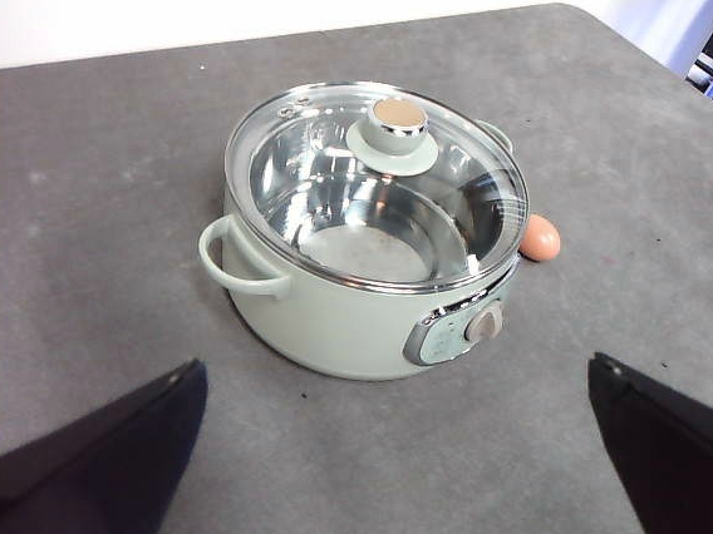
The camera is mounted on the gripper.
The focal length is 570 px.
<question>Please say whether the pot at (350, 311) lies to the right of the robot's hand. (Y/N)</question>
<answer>N</answer>
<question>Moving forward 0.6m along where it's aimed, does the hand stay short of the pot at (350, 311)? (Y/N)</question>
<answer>N</answer>
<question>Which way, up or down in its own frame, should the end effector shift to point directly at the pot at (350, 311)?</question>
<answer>down</answer>
